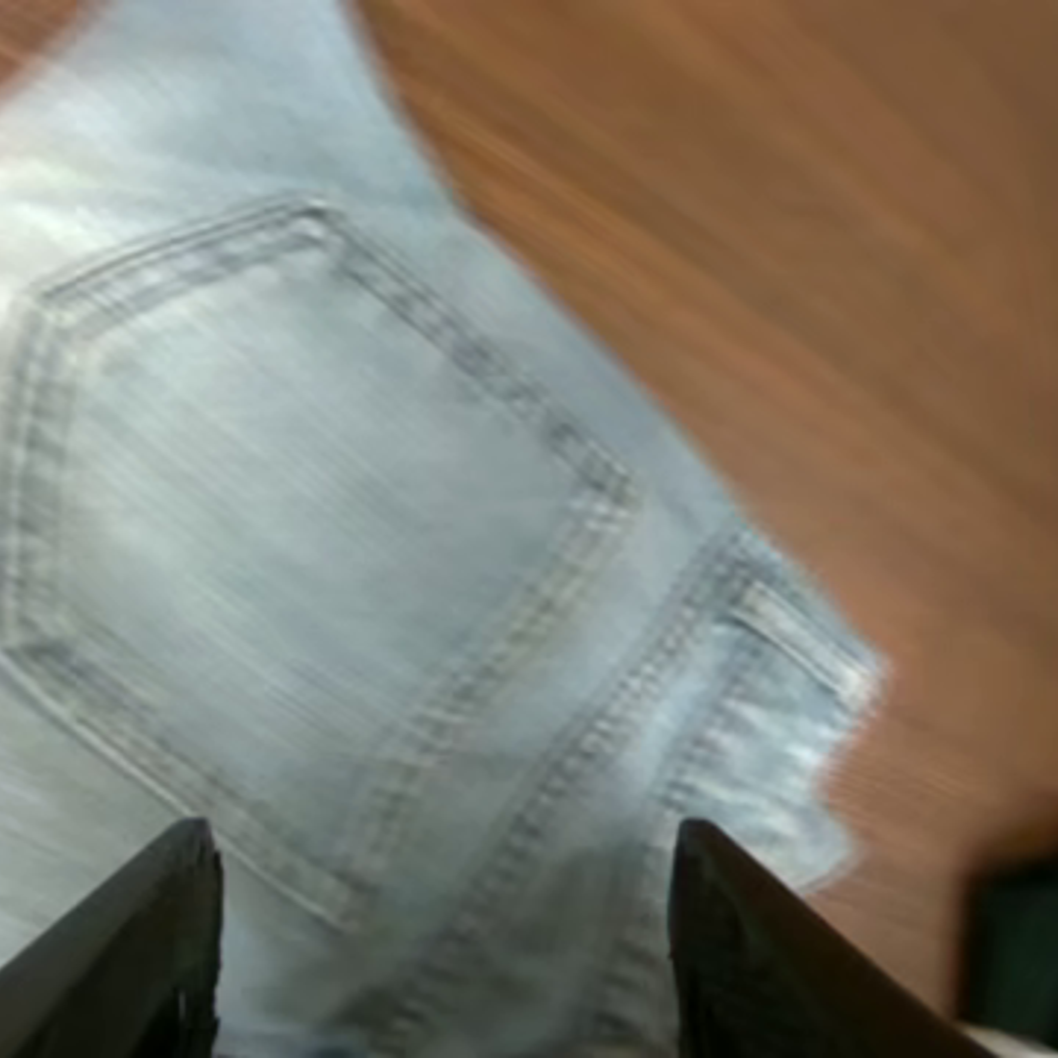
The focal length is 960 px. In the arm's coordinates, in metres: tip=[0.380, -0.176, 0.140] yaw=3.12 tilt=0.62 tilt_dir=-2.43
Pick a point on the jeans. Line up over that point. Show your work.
Jeans: pixel (213, 527)
Where the gripper would land: (152, 639)
Error right in the image ≈ 0.014 m
Error up in the image ≈ 0.027 m
Image right, in the arm's axes = (cos(yaw), sin(yaw)) = (cos(3.12), sin(3.12)) = (-1.000, 0.022)
Image up, in the arm's axes = (-sin(yaw), cos(yaw)) = (-0.022, -1.000)
Move = error right · image right + error up · image up = 0.014 · (-1.000, 0.022) + 0.027 · (-0.022, -1.000) = (-0.015, -0.027) m
Goal = tip + move = (0.380, -0.176) + (-0.015, -0.027) = (0.365, -0.203) m
Distance to move = √((-0.015)² + (-0.027)²) = 0.031 m
Lined up before moving (within 0.02 m)? 0.031 ≥ 0.02, so no
